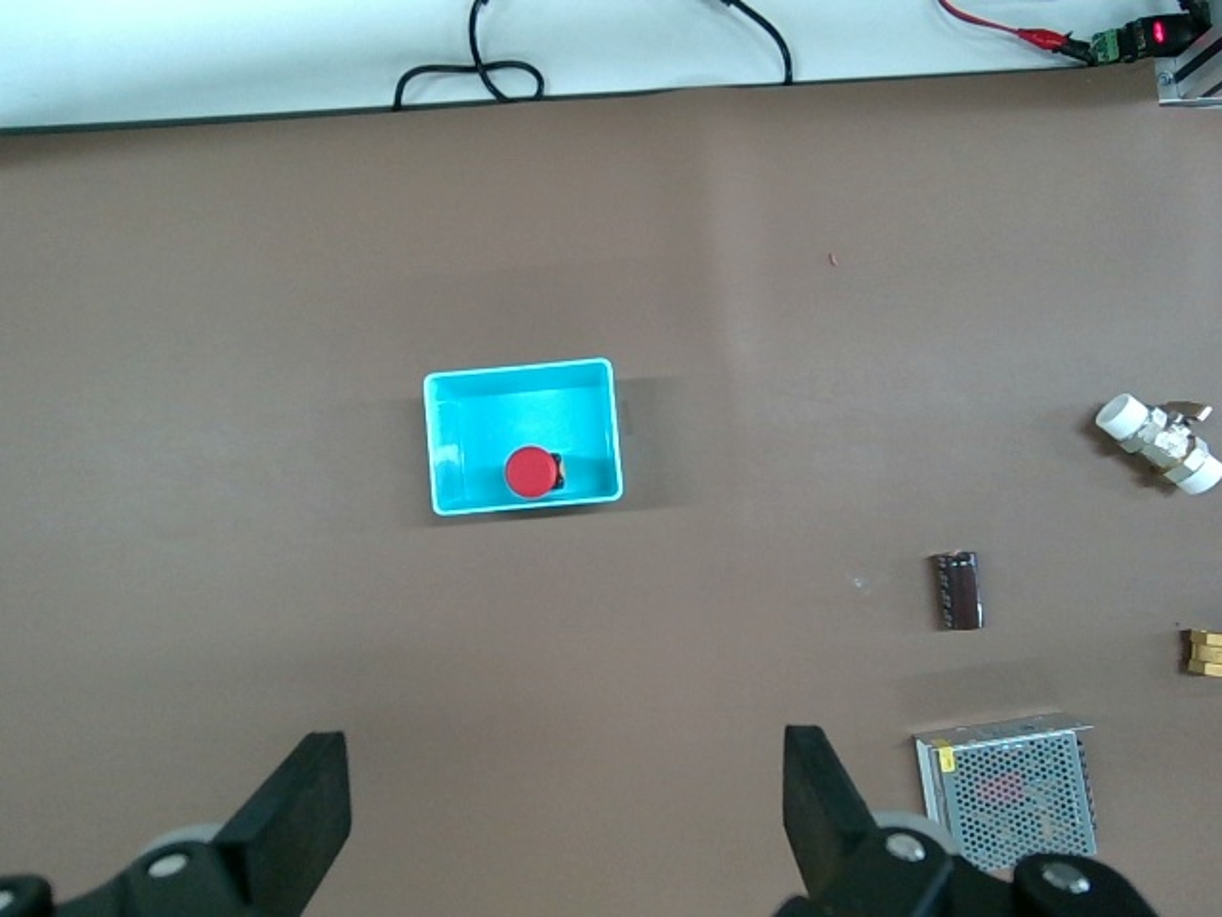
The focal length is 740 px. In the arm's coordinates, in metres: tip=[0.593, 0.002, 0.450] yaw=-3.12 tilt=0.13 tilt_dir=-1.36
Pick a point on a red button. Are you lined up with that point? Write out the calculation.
Red button: at (531, 470)
Spot straight below the gripper: (620, 564)
Error right in the image ≈ -0.061 m
Error up in the image ≈ 0.077 m
Image right, in the arm's axes = (cos(yaw), sin(yaw)) = (cos(-3.12), sin(-3.12)) = (-1.000, -0.022)
Image up, in the arm's axes = (-sin(yaw), cos(yaw)) = (0.022, -1.000)
Move = error right × image right + error up × image up = -0.061 × (-1.000, -0.022) + 0.077 × (0.022, -1.000) = (0.063, -0.076) m
Target = tip + move = (0.593, 0.002) + (0.063, -0.076) = (0.656, -0.074) m
Length of the move = √(0.063² + (-0.076)²) = 0.099 m
Lined up (within 0.02 m)? 0.099 ≥ 0.02, so no
